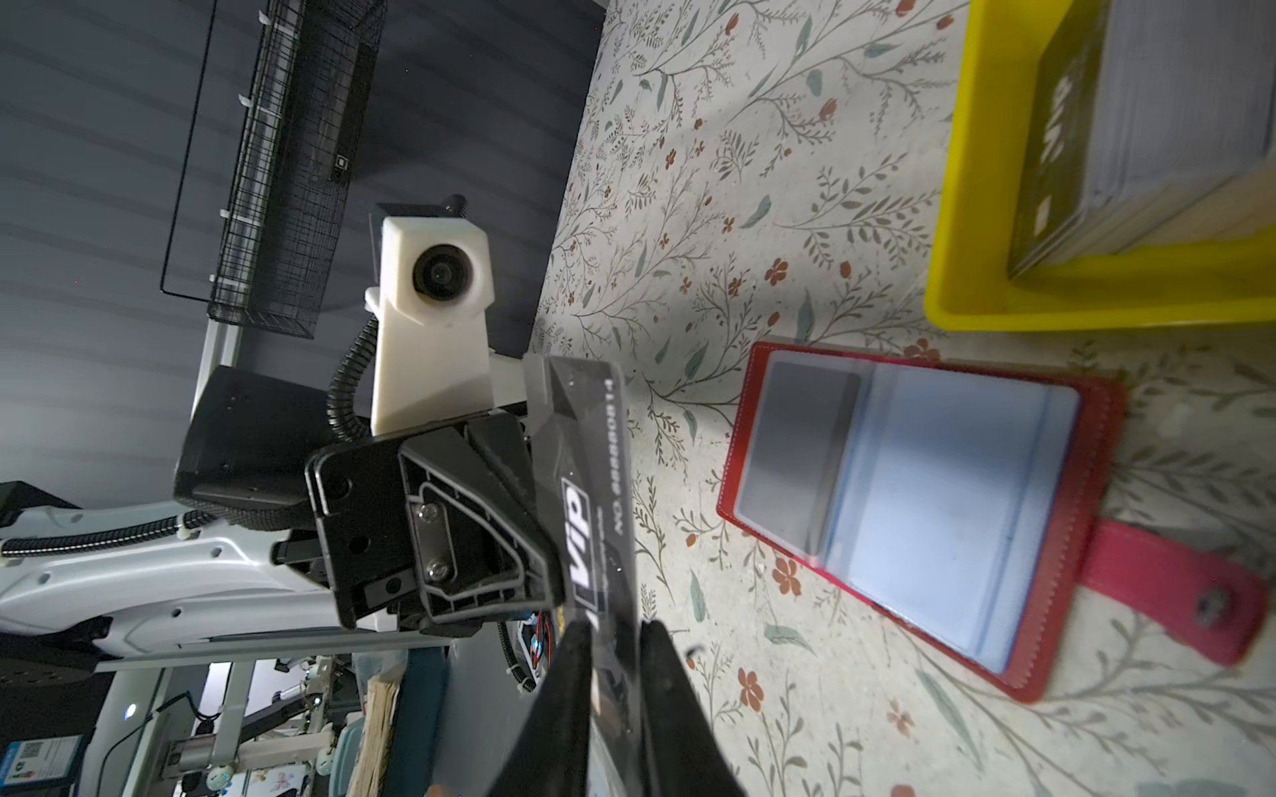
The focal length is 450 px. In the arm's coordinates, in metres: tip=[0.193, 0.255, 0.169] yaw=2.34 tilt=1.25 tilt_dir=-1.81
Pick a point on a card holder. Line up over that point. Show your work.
Card holder: pixel (967, 497)
Where the gripper would land: (953, 633)
Gap right in the image ≈ 0.021 m
Gap up in the image ≈ 0.043 m
Image right, in the arm's axes = (cos(yaw), sin(yaw)) = (cos(2.34), sin(2.34)) = (-0.696, 0.718)
Image up, in the arm's axes = (-sin(yaw), cos(yaw)) = (-0.718, -0.696)
Move = gap right × image right + gap up × image up = 0.021 × (-0.696, 0.718) + 0.043 × (-0.718, -0.696) = (-0.045, -0.015) m
New position = tip + move = (0.193, 0.255) + (-0.045, -0.015) = (0.148, 0.240) m
Length of the move = √((-0.045)² + (-0.015)²) = 0.047 m
Lined up before moving (within 0.02 m)? 0.047 ≥ 0.02, so no
